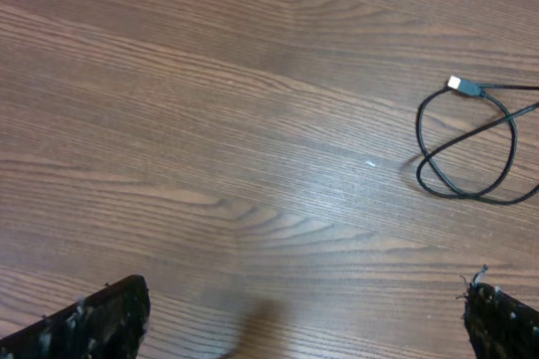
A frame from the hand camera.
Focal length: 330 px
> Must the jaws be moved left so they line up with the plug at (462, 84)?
No
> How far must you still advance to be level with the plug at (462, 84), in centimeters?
Roughly 34.4 centimeters
